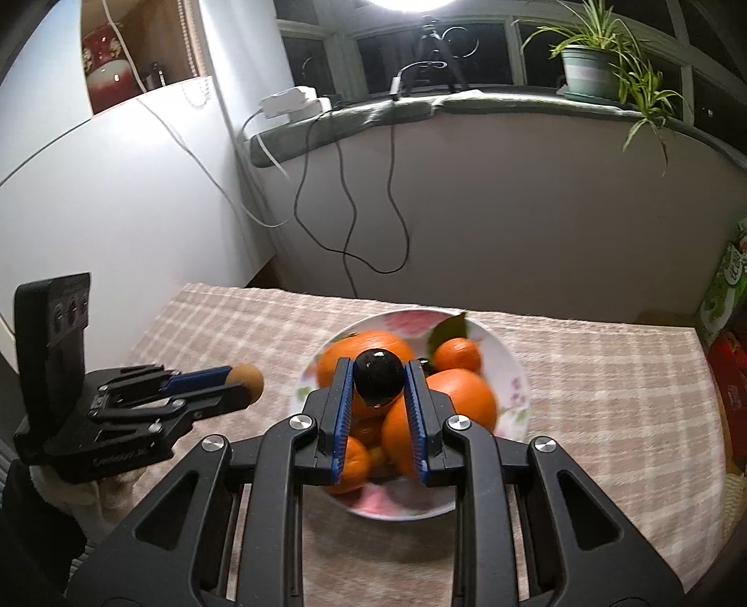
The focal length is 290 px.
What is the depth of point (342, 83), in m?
0.992
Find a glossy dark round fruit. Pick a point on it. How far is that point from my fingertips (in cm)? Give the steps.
Where the fingertips would meet: at (378, 374), depth ≈ 12.9 cm
Glossy dark round fruit: at (379, 381), depth ≈ 11.1 cm
Forward = object depth − fingertip depth = 11.1 − 12.9 = -1.8 cm
Right of the fingertips ≈ 0.1 cm
Down from the fingertips ≈ -0.3 cm
Total distance = √(forward² + right² + down²) = √((-1.8)² + 0.1² + (-0.3)²) = 1.8 cm
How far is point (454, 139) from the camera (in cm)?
41.9
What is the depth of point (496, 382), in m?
0.197
